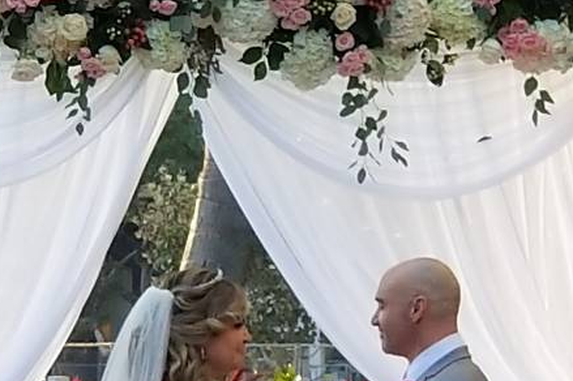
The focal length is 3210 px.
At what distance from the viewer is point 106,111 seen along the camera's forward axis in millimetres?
10780

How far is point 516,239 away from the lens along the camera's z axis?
11499 millimetres

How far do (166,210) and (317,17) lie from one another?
3273 centimetres

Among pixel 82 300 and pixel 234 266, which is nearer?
pixel 82 300

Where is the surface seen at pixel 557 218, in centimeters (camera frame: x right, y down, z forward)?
(97, 10, 1153)

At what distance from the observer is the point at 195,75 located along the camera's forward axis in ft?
35.1

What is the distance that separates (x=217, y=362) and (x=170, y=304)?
22 cm

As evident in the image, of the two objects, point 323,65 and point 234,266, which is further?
point 234,266

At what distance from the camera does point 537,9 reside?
10.9 m

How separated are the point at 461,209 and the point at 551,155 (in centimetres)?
37

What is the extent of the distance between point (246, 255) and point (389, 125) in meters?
6.07

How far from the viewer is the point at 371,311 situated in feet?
37.2

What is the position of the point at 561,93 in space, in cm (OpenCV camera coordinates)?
(97, -34, 1129)

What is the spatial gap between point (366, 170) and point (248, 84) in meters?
0.52

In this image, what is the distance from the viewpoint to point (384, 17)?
1064 cm

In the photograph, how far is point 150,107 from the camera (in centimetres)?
1117

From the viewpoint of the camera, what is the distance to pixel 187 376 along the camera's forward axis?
9568 mm

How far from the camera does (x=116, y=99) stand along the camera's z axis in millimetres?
10781

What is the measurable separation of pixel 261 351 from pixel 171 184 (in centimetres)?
962

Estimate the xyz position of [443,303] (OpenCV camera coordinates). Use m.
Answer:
(0.47, 0.34, 9.70)
